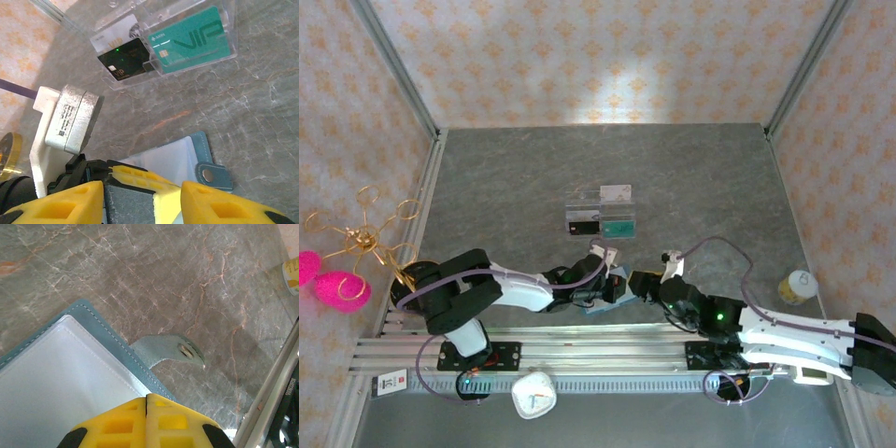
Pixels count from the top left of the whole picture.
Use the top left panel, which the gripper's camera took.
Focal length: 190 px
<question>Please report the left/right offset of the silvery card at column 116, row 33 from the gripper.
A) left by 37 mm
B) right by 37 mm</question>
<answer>A) left by 37 mm</answer>
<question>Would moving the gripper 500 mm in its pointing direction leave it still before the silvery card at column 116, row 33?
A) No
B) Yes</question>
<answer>A) No</answer>
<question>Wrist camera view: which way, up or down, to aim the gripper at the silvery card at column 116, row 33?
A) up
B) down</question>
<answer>A) up</answer>
